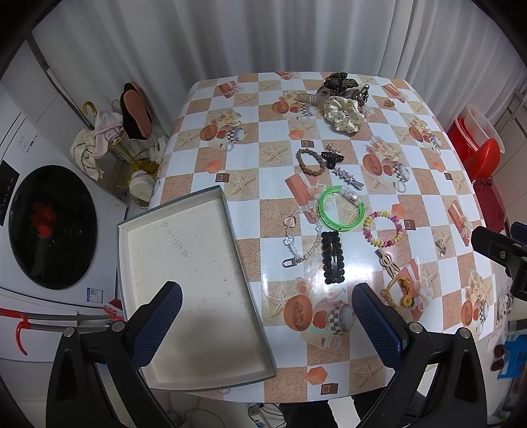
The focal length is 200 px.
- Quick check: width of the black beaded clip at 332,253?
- 3.2 cm.
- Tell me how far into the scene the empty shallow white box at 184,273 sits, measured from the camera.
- 29.5 cm.
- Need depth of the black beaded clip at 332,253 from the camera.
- 29.3 cm.
